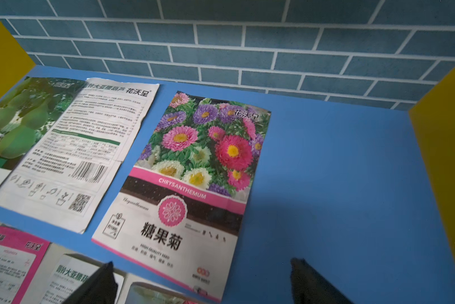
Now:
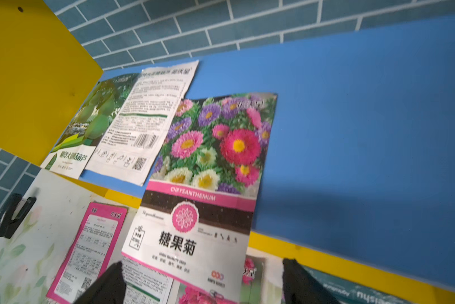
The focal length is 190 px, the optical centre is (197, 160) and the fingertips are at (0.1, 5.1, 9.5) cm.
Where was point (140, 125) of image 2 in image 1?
[83, 149]
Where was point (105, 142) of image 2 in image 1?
[29, 167]
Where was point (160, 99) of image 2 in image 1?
[111, 121]
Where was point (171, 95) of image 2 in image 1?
[125, 119]
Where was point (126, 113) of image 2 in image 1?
[64, 130]
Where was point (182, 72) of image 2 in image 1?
[140, 93]
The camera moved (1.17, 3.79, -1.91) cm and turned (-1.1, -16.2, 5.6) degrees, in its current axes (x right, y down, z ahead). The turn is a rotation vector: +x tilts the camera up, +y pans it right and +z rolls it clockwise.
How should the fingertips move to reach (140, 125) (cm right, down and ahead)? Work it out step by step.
In image 1: (83, 149)
Lens distortion: small
Without the rotation = (83, 149) rotated by (1.1, 16.2, -5.6) degrees = (146, 154)
Shift in y = 154 - 125 = 29 px
Pixels from centre = 154 - 160 = -6 px
Depth = (focal length * move down - pixels from centre * move ahead) / shift = (190 * 3.79 - (-6) * (-1.91)) / 29 = (720.1 - 11.46) / 29 = 708.64 / 29 = 24.4 cm
Right of the camera: about -7.4 cm
Down from the camera: about -4.1 cm
Offset = (right, down, depth) - fingertips = (-7.4, -4.1, 24.4) - (0.1, 5.1, 9.5) = (-7.5, -9.2, 14.9) cm
Is that point where the fingertips would close? no
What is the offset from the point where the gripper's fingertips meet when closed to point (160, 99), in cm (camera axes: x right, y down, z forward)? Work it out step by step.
In image 1: (111, 121)
Lens distortion: small, but non-square pixels can throw off triangulation
Estimated depth: about 25.4 cm
Right of the camera: about -5.0 cm
Down from the camera: about -7.5 cm
Offset = (right, down, depth) - fingertips = (-5.0, -7.5, 25.4) - (0.1, 5.1, 9.5) = (-5.1, -12.6, 15.9) cm
Is that point where the fingertips would close? no
